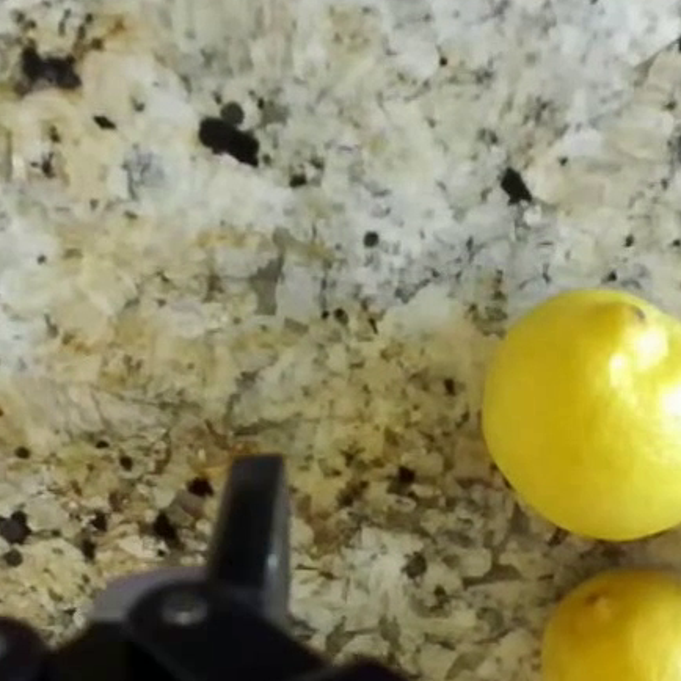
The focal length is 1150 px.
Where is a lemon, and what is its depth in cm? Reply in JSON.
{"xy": [609, 393], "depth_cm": 27.9}
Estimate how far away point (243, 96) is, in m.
0.30
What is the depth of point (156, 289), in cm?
32.1
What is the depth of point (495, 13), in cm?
29.3
